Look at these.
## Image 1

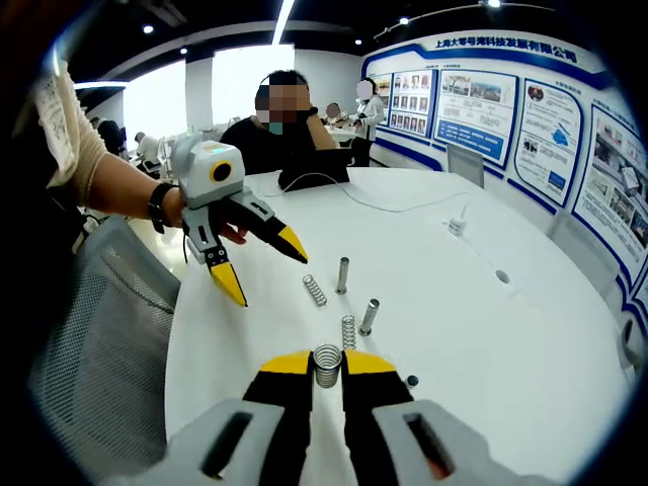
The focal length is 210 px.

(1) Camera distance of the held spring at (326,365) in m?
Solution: 0.11 m or so.
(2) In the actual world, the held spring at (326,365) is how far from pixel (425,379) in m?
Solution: 0.16 m
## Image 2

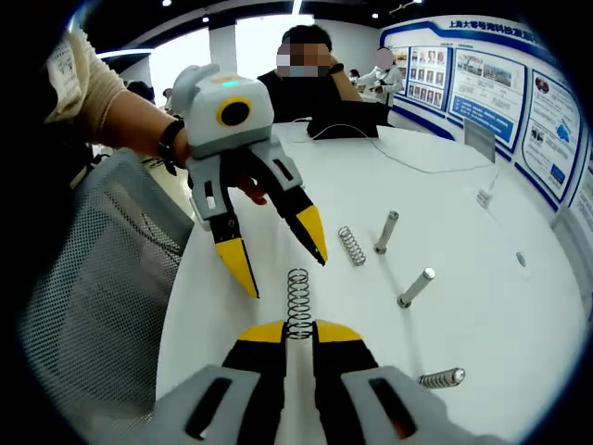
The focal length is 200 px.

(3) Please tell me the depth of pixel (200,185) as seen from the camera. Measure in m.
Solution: Roughly 0.14 m from the viewpoint.
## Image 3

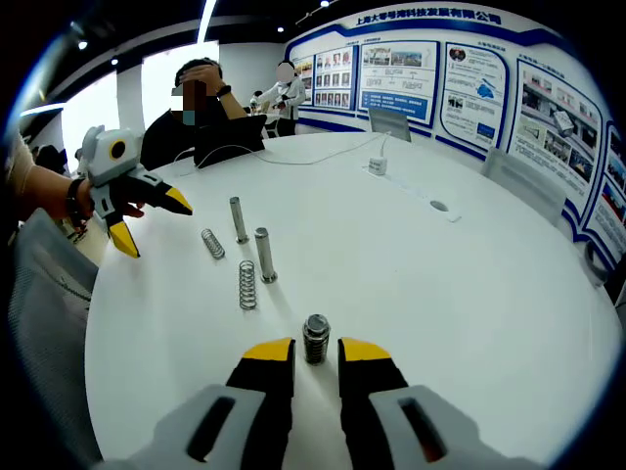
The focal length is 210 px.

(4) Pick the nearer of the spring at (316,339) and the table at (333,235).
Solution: Pretty sure it's the spring.
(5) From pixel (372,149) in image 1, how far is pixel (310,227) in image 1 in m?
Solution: They're about 4.20 m apart.
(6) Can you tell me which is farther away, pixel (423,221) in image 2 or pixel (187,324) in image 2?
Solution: It's pixel (423,221) in image 2.
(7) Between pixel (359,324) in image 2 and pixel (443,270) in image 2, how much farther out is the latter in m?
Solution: Roughly 0.04 m farther from the camera.
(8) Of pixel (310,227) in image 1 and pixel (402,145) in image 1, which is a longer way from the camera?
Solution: Looks like pixel (402,145) in image 1.
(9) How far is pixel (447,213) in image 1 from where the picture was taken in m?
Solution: That's 0.55 m.
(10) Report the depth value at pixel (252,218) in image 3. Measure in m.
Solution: 0.29 m or so.
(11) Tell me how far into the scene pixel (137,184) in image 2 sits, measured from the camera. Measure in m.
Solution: It's 0.19 m away.
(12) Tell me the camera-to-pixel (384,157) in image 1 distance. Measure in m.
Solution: Depth: 3.64 m.
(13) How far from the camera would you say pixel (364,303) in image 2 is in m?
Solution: About 0.18 m from the camera.
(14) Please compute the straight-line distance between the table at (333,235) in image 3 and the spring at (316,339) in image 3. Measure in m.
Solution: roughly 0.17 m
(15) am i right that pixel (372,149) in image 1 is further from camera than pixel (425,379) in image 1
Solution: yep
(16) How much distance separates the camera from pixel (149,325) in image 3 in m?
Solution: Close to 0.14 m.
